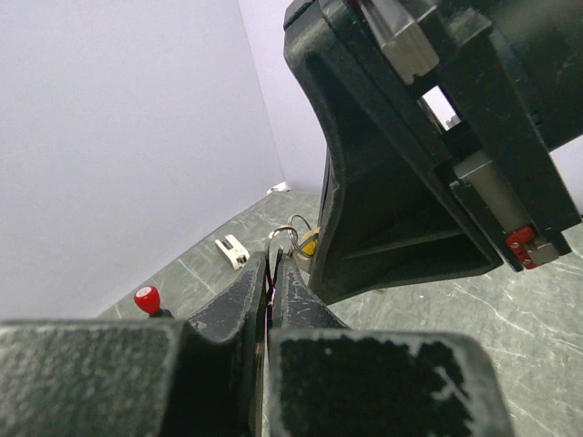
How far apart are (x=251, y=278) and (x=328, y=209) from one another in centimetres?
3.6

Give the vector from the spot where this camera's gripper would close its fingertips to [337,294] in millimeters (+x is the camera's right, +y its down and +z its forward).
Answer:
(20, 14, 11)

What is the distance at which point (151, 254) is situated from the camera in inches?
29.23

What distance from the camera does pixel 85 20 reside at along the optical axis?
0.579 metres

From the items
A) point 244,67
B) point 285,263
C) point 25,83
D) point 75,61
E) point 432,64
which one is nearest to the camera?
point 432,64

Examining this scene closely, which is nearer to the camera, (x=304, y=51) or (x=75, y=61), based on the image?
(x=304, y=51)

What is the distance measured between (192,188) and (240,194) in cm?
14.5

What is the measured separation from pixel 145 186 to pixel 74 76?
0.222 meters

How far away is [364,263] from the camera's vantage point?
0.146 metres

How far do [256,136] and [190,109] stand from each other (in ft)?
0.654

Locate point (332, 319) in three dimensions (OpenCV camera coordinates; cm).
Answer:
(1.0, 2.3, 8.2)

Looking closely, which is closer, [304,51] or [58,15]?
[304,51]

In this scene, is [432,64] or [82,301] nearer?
[432,64]

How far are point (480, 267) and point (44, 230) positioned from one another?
0.661m

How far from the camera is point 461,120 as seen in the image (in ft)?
0.297

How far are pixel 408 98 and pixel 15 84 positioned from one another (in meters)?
0.646

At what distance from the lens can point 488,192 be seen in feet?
0.307

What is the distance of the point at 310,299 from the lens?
9.5 centimetres

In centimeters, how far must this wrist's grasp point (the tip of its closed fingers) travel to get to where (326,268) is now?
1.4

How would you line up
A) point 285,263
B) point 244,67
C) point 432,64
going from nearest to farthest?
point 432,64
point 285,263
point 244,67

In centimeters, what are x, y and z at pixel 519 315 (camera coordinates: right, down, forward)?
(27.6, 11.4, 42.6)

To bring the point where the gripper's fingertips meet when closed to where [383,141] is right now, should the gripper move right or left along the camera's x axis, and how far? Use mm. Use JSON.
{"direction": "right", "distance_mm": 25}

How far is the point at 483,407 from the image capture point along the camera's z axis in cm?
3.0

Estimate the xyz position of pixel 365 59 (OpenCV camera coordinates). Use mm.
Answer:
(16, -35, 77)

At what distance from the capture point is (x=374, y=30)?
0.069m

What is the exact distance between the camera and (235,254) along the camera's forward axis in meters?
0.664

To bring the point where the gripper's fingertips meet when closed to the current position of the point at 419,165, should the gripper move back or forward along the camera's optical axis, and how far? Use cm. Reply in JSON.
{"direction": "back", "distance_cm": 5.6}
